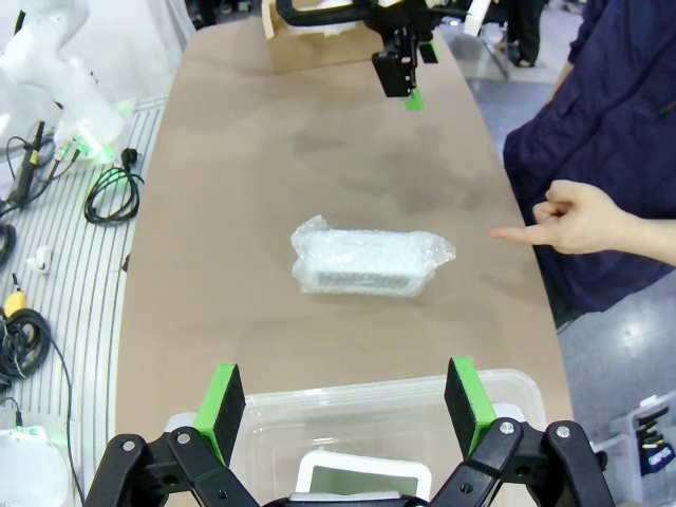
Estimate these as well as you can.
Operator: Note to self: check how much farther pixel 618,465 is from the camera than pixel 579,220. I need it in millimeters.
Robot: About 686 mm
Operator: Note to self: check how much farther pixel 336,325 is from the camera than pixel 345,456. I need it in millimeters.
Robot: About 114 mm
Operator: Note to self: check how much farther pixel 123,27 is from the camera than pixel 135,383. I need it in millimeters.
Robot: About 977 mm
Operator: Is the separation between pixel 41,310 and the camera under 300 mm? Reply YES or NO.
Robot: NO
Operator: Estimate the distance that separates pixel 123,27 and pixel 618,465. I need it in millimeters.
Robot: About 2881 mm
